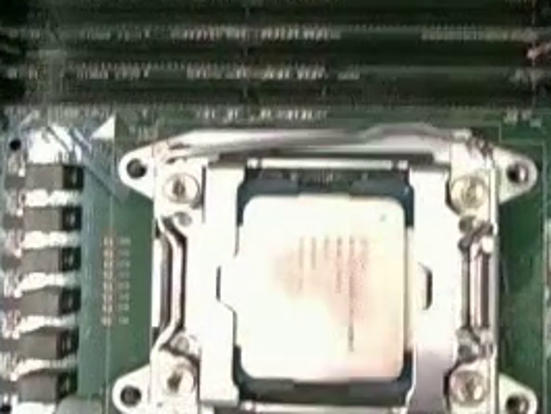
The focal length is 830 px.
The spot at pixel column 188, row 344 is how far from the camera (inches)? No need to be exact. 8in
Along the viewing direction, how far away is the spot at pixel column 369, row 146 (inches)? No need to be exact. 8in
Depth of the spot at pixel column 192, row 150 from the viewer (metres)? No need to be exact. 0.20m
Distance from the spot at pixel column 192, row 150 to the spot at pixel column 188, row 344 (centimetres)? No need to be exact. 5cm
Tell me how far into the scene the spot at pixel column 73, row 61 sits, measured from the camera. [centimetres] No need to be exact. 21cm
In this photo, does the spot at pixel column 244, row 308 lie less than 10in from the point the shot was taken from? yes
